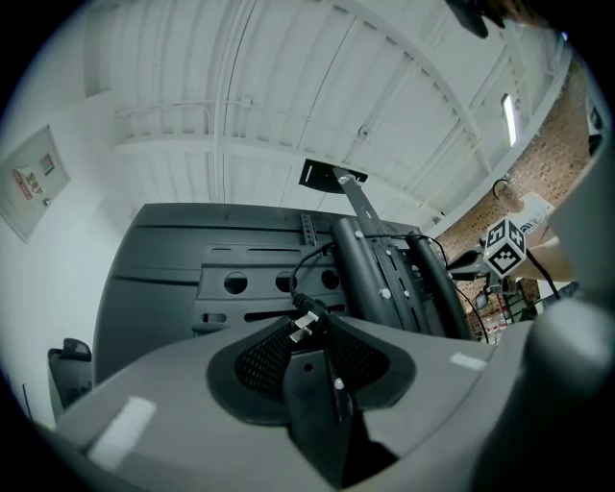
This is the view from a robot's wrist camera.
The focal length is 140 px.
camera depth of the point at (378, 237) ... 29.6 centimetres
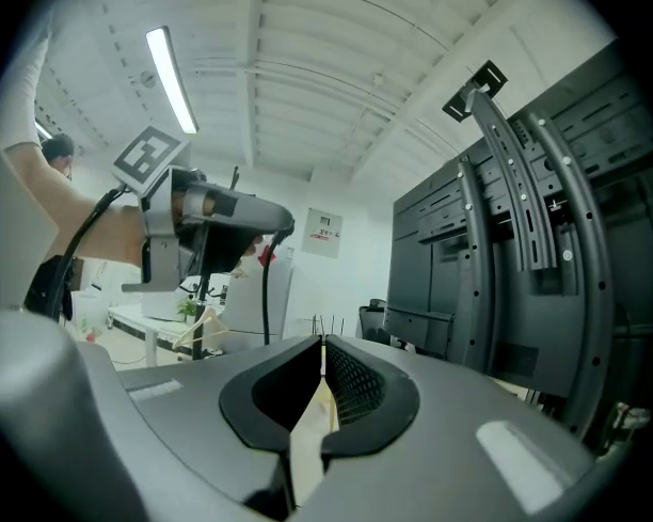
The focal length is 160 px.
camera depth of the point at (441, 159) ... 163.2 centimetres
